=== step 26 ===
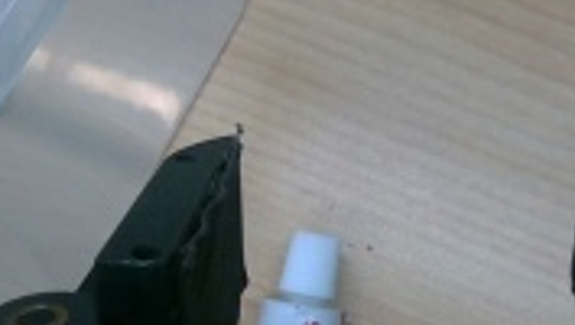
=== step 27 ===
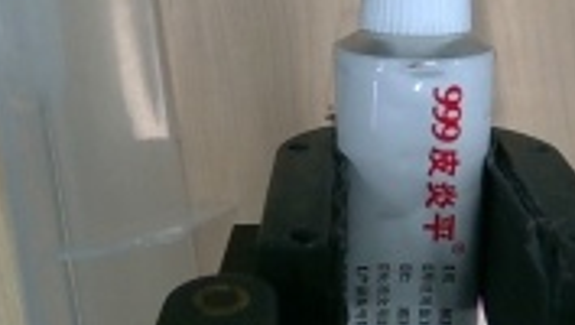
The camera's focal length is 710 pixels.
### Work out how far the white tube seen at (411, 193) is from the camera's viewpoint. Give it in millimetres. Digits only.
89

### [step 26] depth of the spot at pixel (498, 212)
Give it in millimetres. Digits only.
195

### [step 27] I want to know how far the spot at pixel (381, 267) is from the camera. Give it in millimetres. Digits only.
92

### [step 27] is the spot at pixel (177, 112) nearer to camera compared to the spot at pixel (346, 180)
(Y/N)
N

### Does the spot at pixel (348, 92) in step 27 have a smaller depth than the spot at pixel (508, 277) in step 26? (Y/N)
Y

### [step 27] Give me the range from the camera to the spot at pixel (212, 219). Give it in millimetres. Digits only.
210

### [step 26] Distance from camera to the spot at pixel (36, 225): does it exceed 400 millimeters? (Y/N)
N

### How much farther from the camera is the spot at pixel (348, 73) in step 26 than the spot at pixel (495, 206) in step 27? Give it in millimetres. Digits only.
121

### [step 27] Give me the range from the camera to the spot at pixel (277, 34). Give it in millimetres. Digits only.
208

